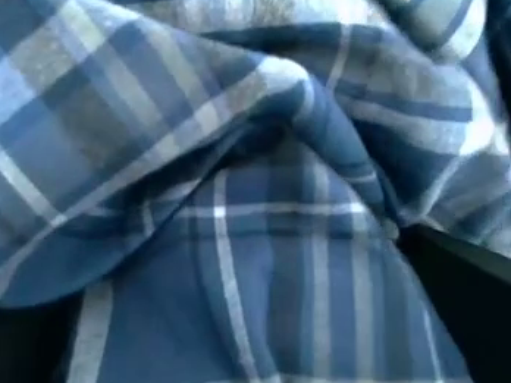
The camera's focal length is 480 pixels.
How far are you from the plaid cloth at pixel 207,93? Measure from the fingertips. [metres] 0.054 m
